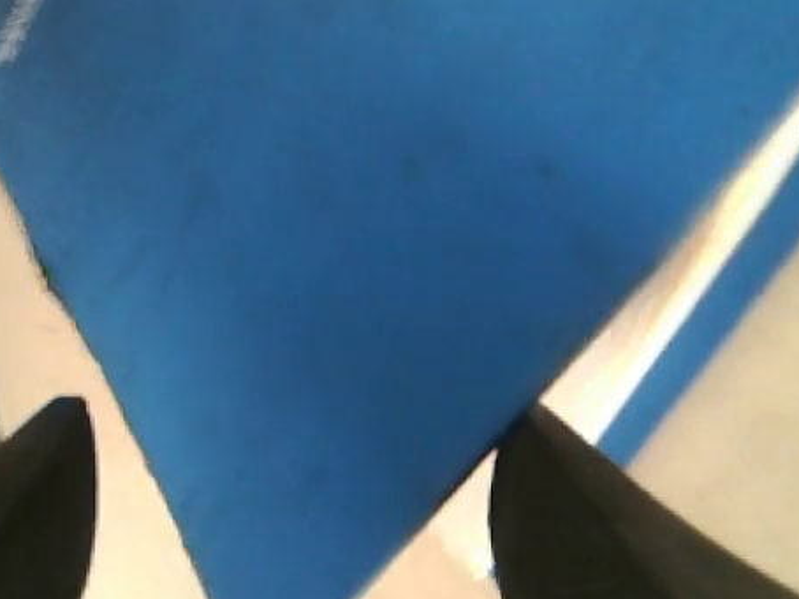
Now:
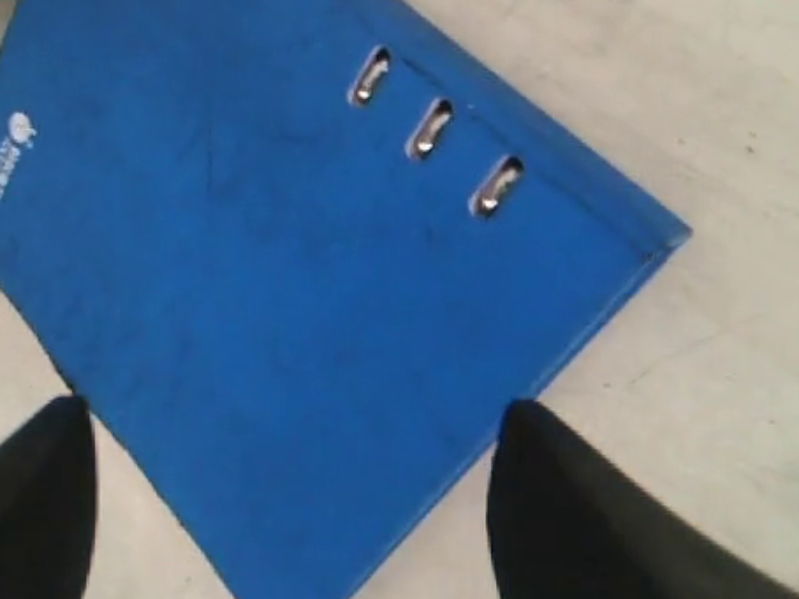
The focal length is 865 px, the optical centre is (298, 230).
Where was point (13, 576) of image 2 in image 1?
on the gripper
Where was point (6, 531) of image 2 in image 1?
on the gripper
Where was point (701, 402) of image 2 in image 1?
out of view
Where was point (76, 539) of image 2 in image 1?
on the gripper
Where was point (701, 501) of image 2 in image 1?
out of view
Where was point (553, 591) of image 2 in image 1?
on the gripper
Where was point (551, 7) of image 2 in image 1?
out of view
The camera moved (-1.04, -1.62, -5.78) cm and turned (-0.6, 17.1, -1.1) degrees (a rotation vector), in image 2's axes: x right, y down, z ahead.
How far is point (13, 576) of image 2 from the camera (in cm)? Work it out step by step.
In image 1: it moves with the camera, so can't triangulate
Depth by eye ≈ 9.1 cm
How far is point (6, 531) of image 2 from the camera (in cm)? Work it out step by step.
In image 1: it moves with the camera, so can't triangulate
Depth by eye ≈ 8.8 cm
